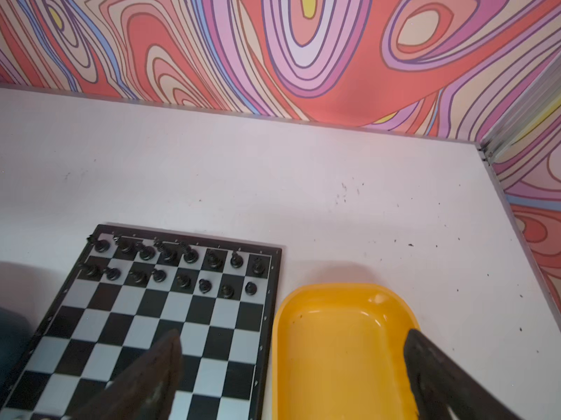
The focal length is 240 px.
farther from lens, the point at (426, 46) or the point at (21, 387): The point at (426, 46)
proximity winner the point at (248, 361) vs the point at (310, 30): The point at (248, 361)
the point at (348, 126) camera range: 54.7 centimeters
depth at the point at (525, 75): 42.4 centimeters
the point at (412, 166) camera depth: 47.2 centimeters
3D dist the point at (525, 75) to the point at (248, 361): 65.7 centimeters
point-to-point distance the point at (412, 166)–the point at (348, 126): 16.6 centimeters
